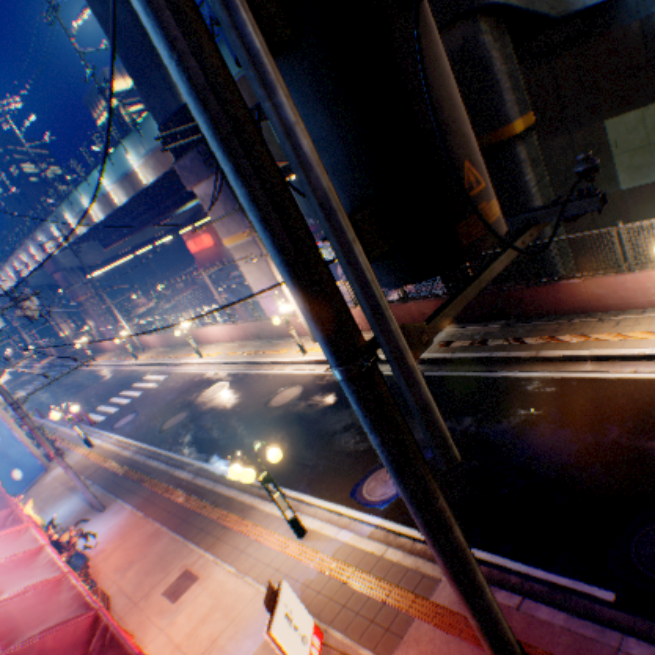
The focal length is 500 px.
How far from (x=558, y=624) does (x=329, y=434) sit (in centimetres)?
870

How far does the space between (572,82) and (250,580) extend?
21.6m

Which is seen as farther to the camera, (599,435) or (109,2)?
(109,2)

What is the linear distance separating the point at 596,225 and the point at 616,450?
56.5ft

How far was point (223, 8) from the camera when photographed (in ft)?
6.29

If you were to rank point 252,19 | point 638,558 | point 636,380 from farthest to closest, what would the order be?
point 636,380 > point 638,558 > point 252,19

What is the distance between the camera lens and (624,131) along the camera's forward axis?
1961 centimetres

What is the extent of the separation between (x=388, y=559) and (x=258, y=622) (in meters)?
2.55

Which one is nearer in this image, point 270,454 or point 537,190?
point 270,454

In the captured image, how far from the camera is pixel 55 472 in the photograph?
74.0 feet

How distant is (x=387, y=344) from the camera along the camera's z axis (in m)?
2.31

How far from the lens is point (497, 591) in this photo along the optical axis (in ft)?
22.8

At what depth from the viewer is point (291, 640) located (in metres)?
6.51

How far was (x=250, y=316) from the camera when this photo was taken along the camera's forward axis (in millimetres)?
32722

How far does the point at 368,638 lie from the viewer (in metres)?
7.39

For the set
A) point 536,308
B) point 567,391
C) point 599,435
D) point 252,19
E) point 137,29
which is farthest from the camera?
point 137,29

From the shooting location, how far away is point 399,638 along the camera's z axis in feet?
23.3

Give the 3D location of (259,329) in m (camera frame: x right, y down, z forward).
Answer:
(-3.23, 0.12, 25.80)

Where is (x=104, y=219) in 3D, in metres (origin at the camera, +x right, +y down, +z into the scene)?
(-15.32, -7.51, 37.72)

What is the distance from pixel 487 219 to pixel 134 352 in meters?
41.6

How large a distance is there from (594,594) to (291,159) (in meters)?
7.21

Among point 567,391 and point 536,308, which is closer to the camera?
point 567,391

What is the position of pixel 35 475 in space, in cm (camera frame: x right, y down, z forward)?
(-1204, 623, 2243)
